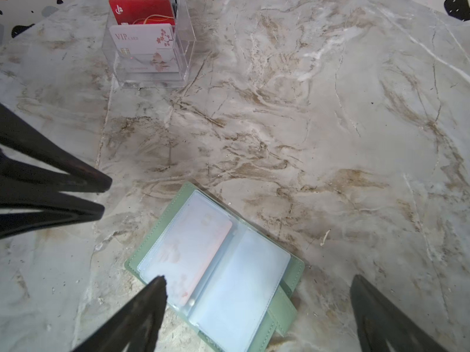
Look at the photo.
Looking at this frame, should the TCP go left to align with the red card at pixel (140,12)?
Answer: yes
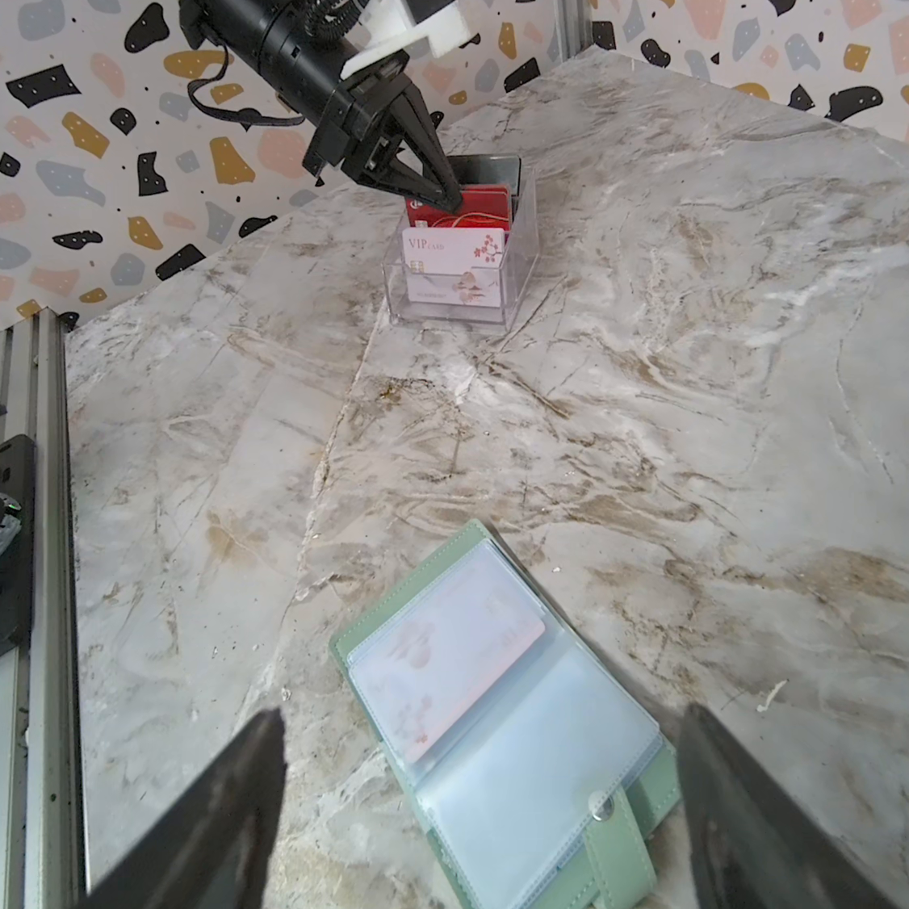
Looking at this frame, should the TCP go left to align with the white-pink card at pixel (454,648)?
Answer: yes
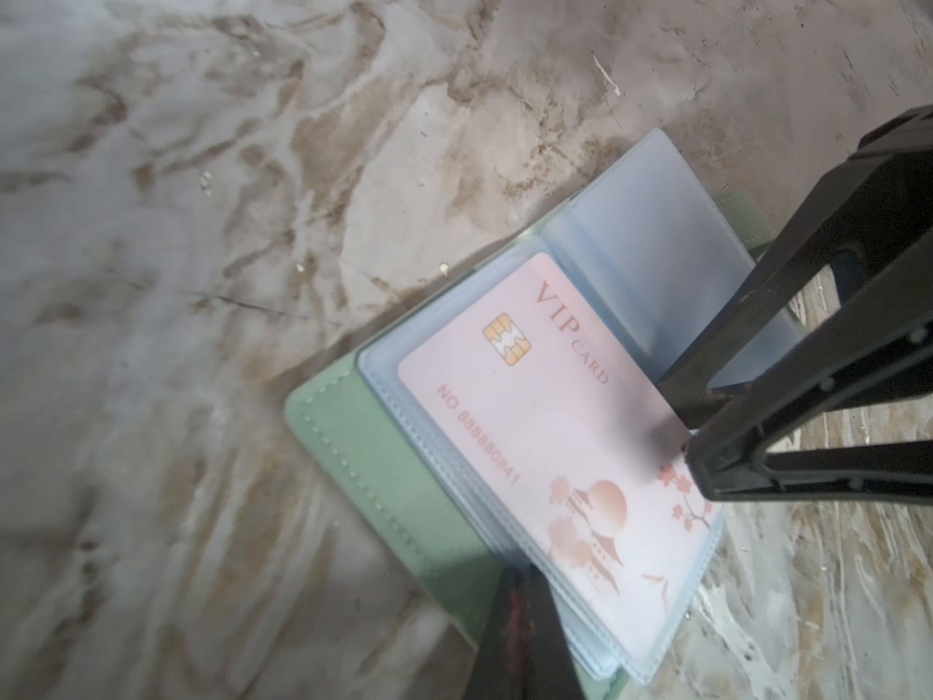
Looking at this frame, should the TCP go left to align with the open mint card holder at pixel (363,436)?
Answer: yes
